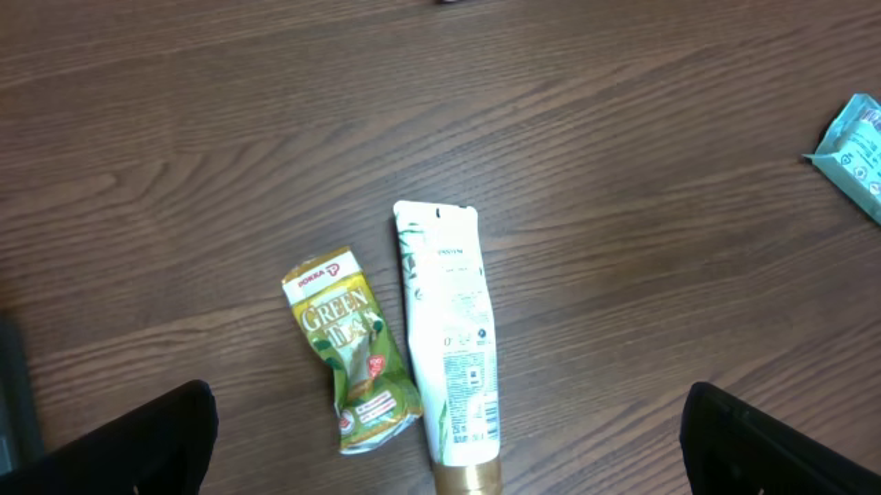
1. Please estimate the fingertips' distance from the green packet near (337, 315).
approximately 215 mm
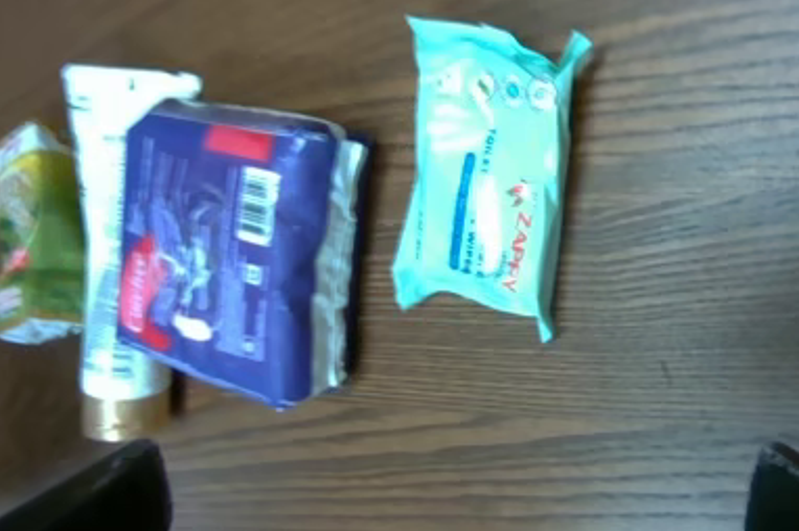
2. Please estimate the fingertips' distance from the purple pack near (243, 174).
approximately 232 mm
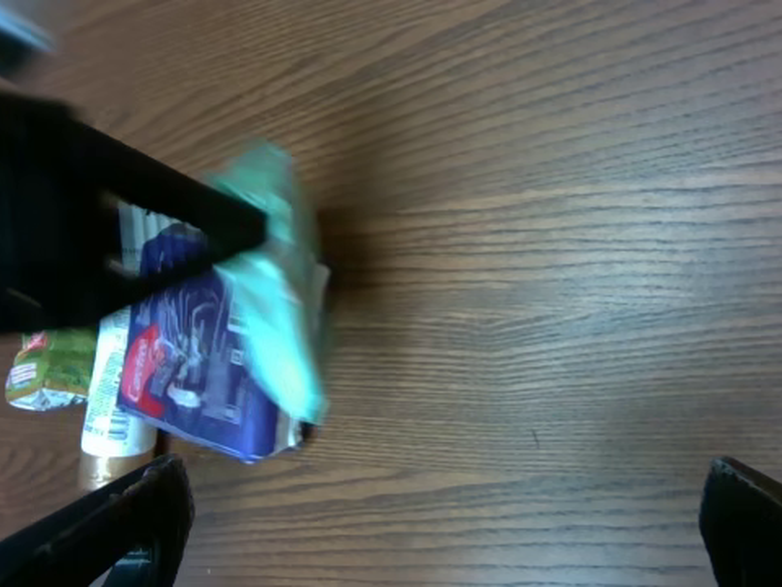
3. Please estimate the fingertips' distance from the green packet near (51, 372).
approximately 406 mm
